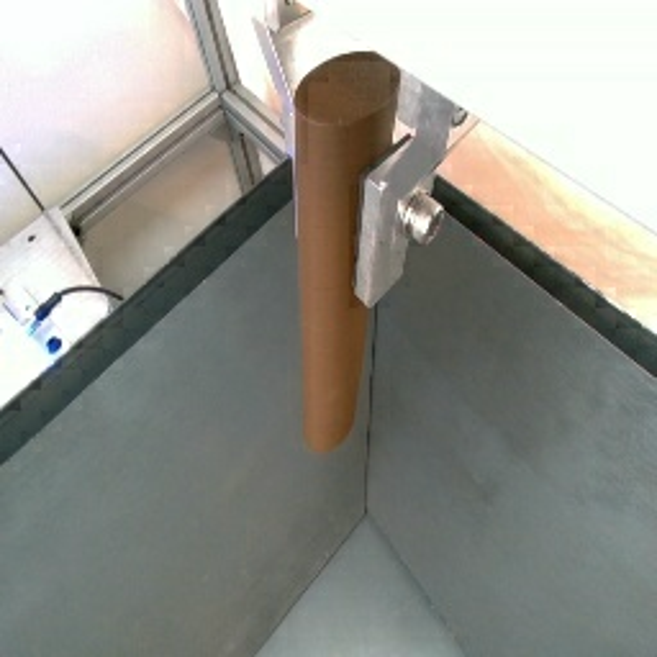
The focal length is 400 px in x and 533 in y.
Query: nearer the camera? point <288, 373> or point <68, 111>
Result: point <288, 373>
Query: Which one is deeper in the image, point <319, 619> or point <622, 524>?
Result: point <319, 619>
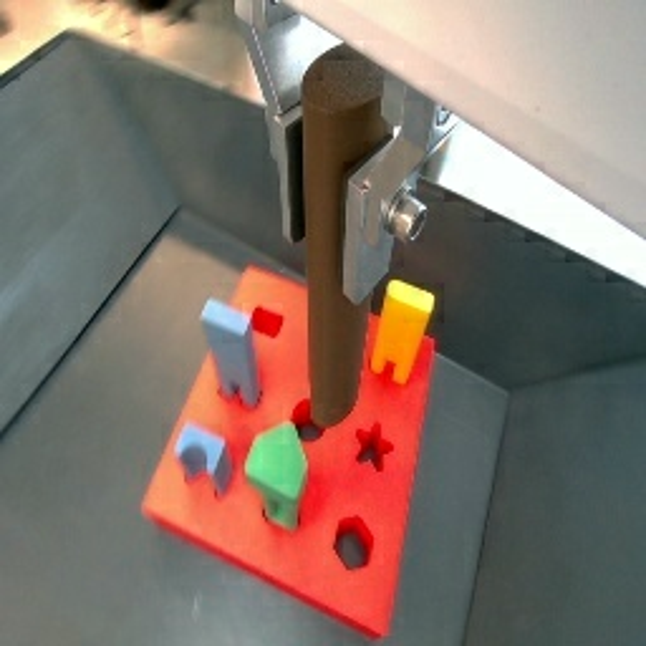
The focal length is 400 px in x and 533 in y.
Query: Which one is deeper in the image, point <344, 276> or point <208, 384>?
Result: point <208, 384>
